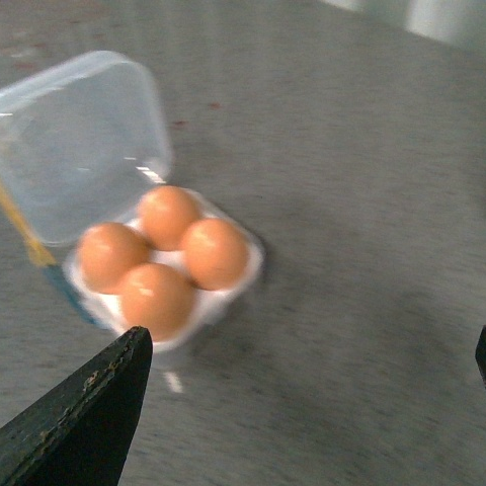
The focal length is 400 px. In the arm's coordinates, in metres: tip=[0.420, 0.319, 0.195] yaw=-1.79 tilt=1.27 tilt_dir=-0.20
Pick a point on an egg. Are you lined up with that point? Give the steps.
Egg: at (111, 248)
Going straight down, the gripper lands at: (303, 479)
Error right in the picture ≈ -0.108 m
Error up in the picture ≈ 0.109 m
Picture right, in the arm's axes = (cos(yaw), sin(yaw)) = (cos(-1.79), sin(-1.79)) = (-0.217, -0.976)
Picture up, in the arm's axes = (-sin(yaw), cos(yaw)) = (0.976, -0.217)
Move = error right · picture right + error up · picture up = -0.108 · (-0.217, -0.976) + 0.109 · (0.976, -0.217) = (0.130, 0.082) m
Target = tip + move = (0.420, 0.319) + (0.130, 0.082) = (0.550, 0.401) m
Distance to move = √(0.130² + 0.082²) = 0.154 m
Lined up (within 0.02 m)? 0.154 ≥ 0.02, so no
